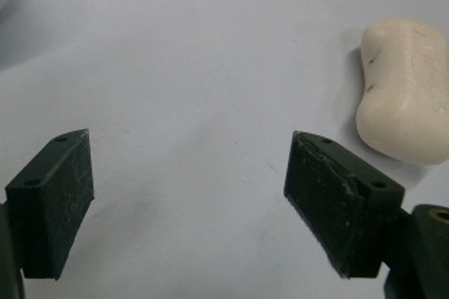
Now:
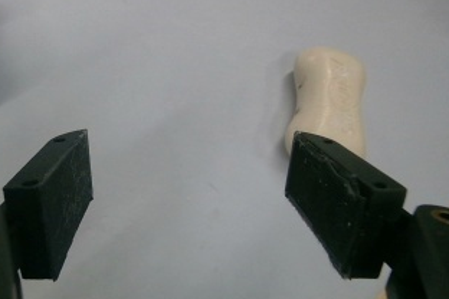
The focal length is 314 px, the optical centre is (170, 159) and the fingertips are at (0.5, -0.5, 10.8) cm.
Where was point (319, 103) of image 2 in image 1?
[402, 76]
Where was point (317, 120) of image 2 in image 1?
[401, 95]
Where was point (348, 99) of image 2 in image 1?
[436, 74]
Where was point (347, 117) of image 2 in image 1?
[437, 93]
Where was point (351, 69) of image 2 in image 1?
[435, 41]
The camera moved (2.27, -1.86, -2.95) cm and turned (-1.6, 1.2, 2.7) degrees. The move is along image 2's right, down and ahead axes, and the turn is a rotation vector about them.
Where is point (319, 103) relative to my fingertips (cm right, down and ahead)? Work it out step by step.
Same point in image 1: (402, 76)
Lens distortion: small
With the camera's turn undone = (402, 76) rotated by (1.6, -1.2, -2.7) degrees = (390, 57)
Disparity in x = 390 - 319 = 71 px
Pixels from centre = 390 - 170 = 220 px
Depth = (focal length * move right - pixels from centre * move ahead) / disparity = (314 * 2.27 - 220 * (-2.95)) / 71 = (712.78 - (-649)) / 71 = 1361.78 / 71 = 19.2 cm
Right of the camera = (x - centre x) * depth / focal length = (319 - 170) * 19.2 / 314 = 9.1 cm
Down from the camera = (y - centre y) * depth / focal length = (103 - 159) * 19.2 / 314 = -3.4 cm
Offset = (right, down, depth) - fingertips = (9.1, -3.4, 19.2) - (0.5, -0.5, 10.8) = (8.6, -2.9, 8.4) cm
Would closing now pinch that exact spot? no
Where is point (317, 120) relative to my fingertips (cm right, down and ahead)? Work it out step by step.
Same point in image 1: (401, 95)
Lens distortion: small
With the camera's turn undone = (401, 95) rotated by (1.6, -1.2, -2.7) degrees = (389, 76)
Disparity in x = 389 - 317 = 72 px
Pixels from centre = 389 - 170 = 219 px
Depth = (focal length * move right - pixels from centre * move ahead) / disparity = (314 * 2.27 - 219 * (-2.95)) / 72 = (712.78 - (-646.05)) / 72 = 1358.83 / 72 = 18.9 cm
Right of the camera = (x - centre x) * depth / focal length = (317 - 170) * 18.9 / 314 = 8.8 cm
Down from the camera = (y - centre y) * depth / focal length = (120 - 159) * 18.9 / 314 = -2.3 cm
Offset = (right, down, depth) - fingertips = (8.8, -2.3, 18.9) - (0.5, -0.5, 10.8) = (8.3, -1.8, 8.1) cm
Would closing now pinch that exact spot? no
